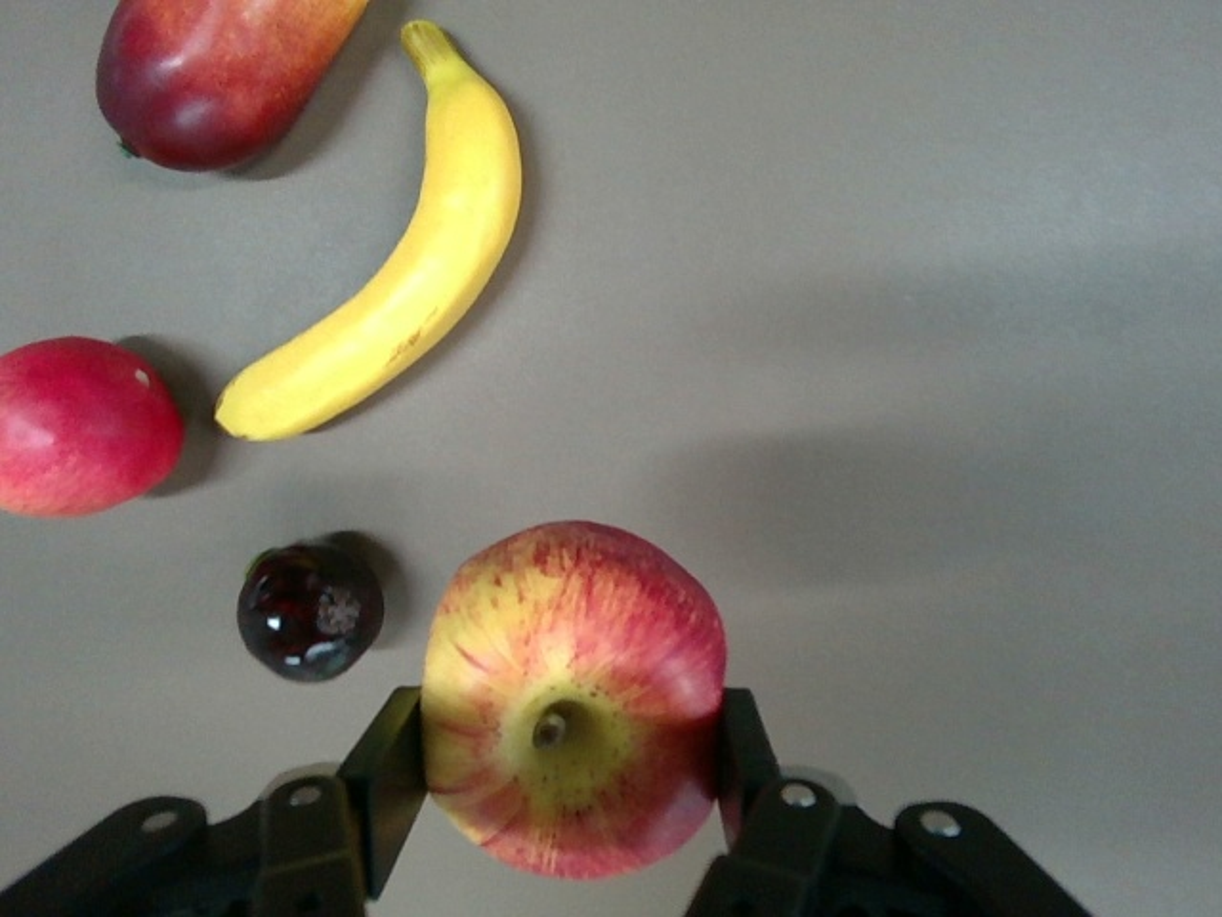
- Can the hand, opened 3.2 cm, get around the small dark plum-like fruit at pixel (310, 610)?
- no
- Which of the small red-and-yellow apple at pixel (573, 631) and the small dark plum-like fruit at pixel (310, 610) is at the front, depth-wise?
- the small red-and-yellow apple
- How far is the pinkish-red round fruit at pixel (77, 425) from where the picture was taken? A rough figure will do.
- 29 cm
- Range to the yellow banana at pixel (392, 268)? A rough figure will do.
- 29 cm
